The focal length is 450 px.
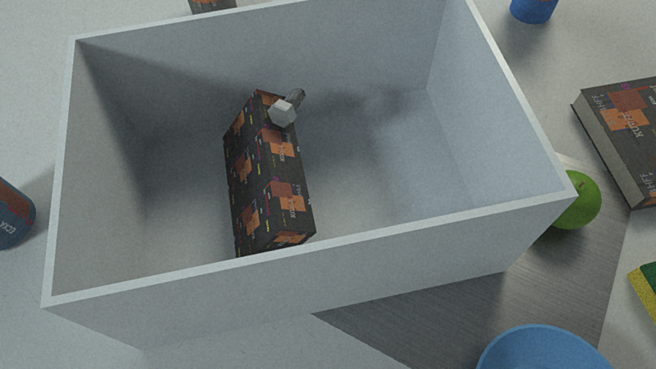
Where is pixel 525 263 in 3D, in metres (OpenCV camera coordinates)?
(0.208, 0.084, 0.477)

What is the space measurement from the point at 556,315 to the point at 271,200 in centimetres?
30.4

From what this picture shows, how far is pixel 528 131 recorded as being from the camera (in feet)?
1.192

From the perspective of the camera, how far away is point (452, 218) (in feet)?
1.052

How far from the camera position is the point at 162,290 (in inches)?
12.50

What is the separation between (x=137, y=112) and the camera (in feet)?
1.710

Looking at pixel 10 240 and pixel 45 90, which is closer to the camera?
pixel 10 240

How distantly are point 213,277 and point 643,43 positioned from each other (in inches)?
25.76

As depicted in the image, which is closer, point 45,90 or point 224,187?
point 224,187

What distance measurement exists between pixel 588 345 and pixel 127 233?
1.470ft

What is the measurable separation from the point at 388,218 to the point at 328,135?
5.21 inches

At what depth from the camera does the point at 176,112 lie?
534 millimetres

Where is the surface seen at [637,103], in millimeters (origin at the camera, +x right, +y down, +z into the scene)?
(368, -96, 537)

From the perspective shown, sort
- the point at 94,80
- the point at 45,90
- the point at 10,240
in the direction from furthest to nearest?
the point at 45,90 > the point at 10,240 > the point at 94,80

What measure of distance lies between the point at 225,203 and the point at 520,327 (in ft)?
1.088

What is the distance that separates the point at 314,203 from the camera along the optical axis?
517 mm

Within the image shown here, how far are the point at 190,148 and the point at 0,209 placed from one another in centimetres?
20.5

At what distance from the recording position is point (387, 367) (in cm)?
43.3

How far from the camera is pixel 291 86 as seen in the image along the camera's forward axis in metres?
0.537

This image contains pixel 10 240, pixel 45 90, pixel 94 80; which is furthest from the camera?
pixel 45 90

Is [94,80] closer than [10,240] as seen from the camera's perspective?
Yes

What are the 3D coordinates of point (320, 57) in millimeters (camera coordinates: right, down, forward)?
(-9, -142, 506)

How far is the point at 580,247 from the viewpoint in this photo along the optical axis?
0.484 m
